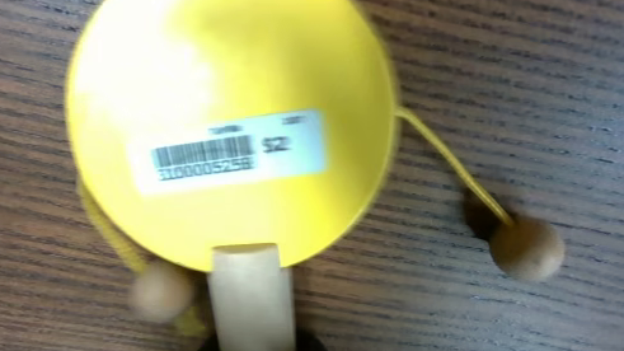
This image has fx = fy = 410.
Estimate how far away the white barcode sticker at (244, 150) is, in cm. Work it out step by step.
Real span ≈ 3.2 cm
Opposite edges: (131, 166), (323, 139)
Span in the image = √((323 − 131)² + (166 − 139)²) = 194 px
Distance from the camera = focal length × real span ÷ span in the image = 410 × 3.2 ÷ 194 = 6.8 cm
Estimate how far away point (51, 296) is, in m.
0.090
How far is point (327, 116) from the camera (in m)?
0.065
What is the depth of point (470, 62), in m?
0.068
